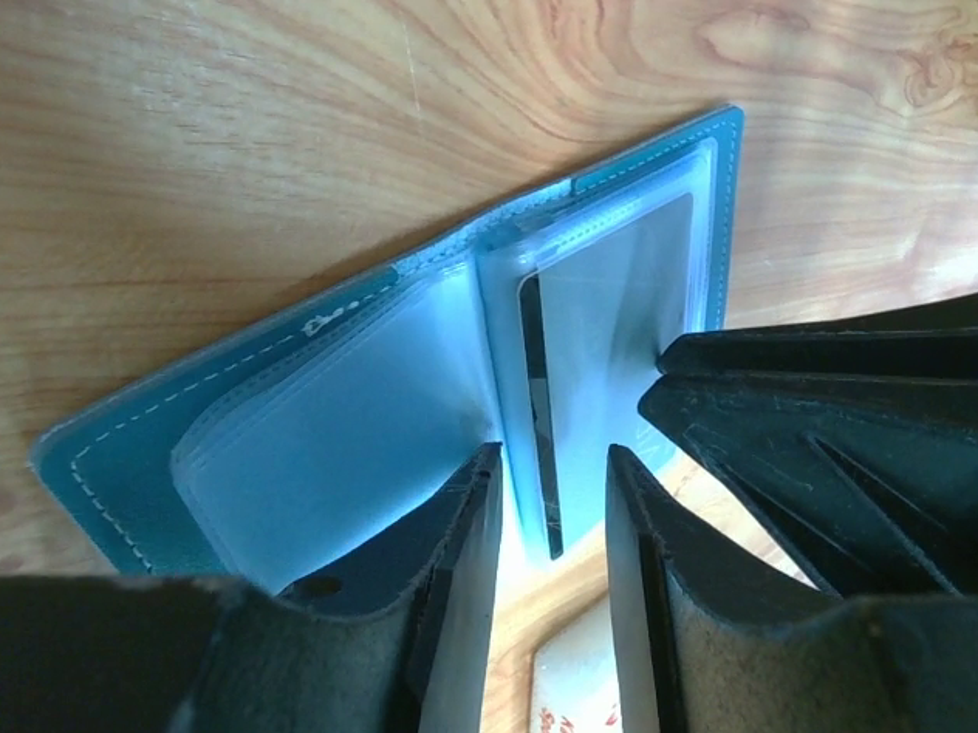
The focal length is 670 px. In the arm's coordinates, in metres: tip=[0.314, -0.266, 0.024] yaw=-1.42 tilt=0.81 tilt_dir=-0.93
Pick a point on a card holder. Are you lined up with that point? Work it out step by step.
Card holder: at (239, 467)
Where the gripper would land if lowered straight down: (542, 449)
Error right in the picture ≈ -0.063 m
Error up in the picture ≈ 0.028 m (measured parallel to the ground, though from here the point appears below the landing spot)
Picture right, in the arm's axes = (cos(yaw), sin(yaw)) = (cos(-1.42), sin(-1.42)) = (0.150, -0.989)
Picture up, in the arm's axes = (-sin(yaw), cos(yaw)) = (0.989, 0.150)
Move = error right · picture right + error up · picture up = -0.063 · (0.150, -0.989) + 0.028 · (0.989, 0.150) = (0.018, 0.067) m
Goal = tip + move = (0.314, -0.266) + (0.018, 0.067) = (0.332, -0.199) m
Distance to move = √(0.018² + 0.067²) = 0.069 m
Lined up (within 0.02 m)? 0.069 ≥ 0.02, so no
